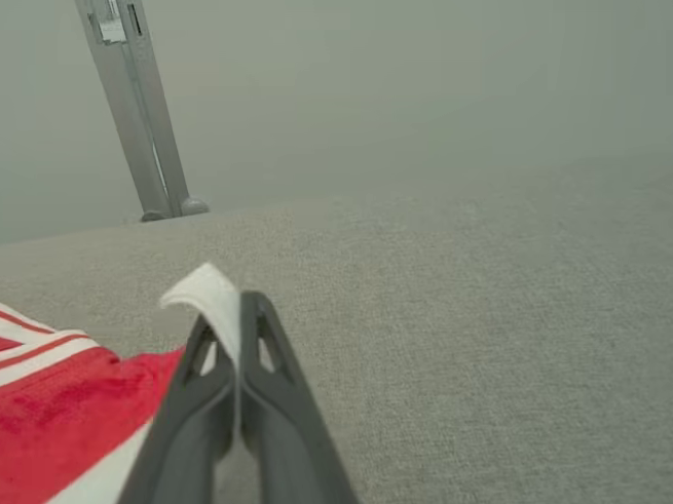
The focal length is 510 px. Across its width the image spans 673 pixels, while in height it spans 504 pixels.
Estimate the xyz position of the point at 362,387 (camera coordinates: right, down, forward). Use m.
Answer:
(0.011, 0.060, 0.230)

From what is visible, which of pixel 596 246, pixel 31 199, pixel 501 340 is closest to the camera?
pixel 501 340

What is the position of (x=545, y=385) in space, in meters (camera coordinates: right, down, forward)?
(0.084, 0.056, 0.232)

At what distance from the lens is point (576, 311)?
27.2 cm

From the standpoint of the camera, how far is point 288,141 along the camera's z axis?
688 mm

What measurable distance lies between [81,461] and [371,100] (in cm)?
59.2

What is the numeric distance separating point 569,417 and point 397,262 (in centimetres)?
12.5

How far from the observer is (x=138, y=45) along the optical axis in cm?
59.4

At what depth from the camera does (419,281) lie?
29.6 centimetres

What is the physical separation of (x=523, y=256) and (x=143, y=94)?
51.3cm

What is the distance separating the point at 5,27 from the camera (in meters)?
0.543

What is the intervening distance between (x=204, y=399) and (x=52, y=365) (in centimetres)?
13.8

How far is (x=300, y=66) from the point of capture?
0.640m

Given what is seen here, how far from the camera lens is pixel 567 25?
0.663 m

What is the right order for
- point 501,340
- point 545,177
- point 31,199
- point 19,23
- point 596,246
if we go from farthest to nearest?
1. point 31,199
2. point 19,23
3. point 545,177
4. point 596,246
5. point 501,340

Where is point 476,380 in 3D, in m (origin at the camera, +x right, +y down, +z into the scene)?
(0.058, 0.055, 0.234)

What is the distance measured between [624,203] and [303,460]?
355 mm

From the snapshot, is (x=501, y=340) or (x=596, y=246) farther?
(x=596, y=246)

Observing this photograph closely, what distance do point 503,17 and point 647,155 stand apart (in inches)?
11.14

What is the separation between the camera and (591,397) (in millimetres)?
227

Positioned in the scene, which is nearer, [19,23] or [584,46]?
[19,23]

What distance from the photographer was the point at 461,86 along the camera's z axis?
68.2 centimetres

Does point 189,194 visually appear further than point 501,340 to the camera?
Yes
